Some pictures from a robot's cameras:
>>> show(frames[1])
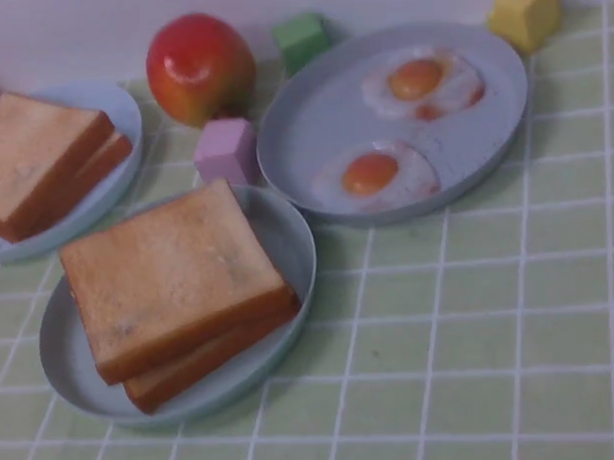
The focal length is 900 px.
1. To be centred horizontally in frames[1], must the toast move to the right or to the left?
right
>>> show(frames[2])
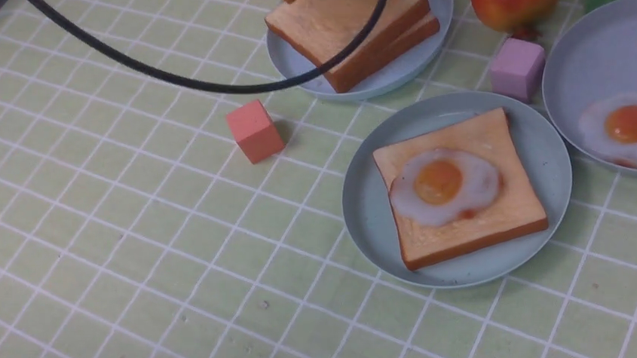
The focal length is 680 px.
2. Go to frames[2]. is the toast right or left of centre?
right
